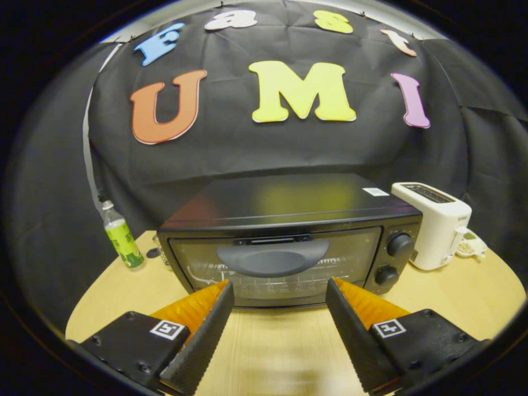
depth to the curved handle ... 17.3 cm
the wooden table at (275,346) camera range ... 21.0 cm
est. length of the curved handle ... 9.6 cm
